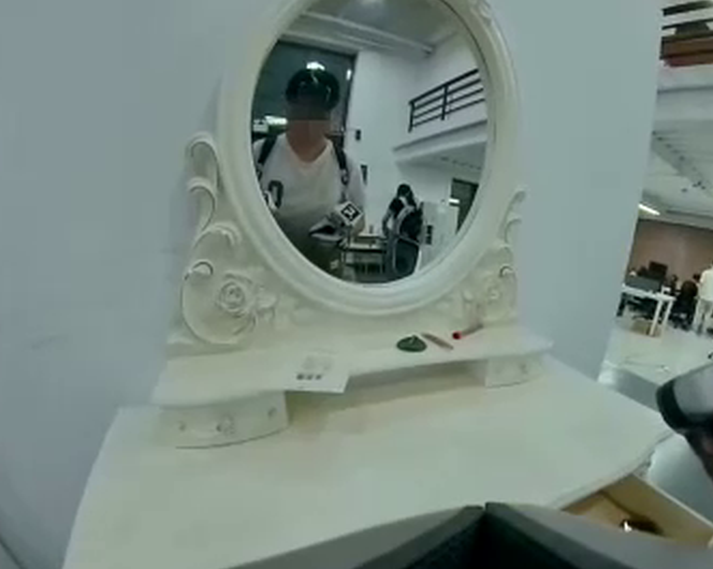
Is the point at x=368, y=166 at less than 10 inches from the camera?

nope

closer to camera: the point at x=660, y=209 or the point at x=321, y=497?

the point at x=321, y=497

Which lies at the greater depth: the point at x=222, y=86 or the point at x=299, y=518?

the point at x=222, y=86

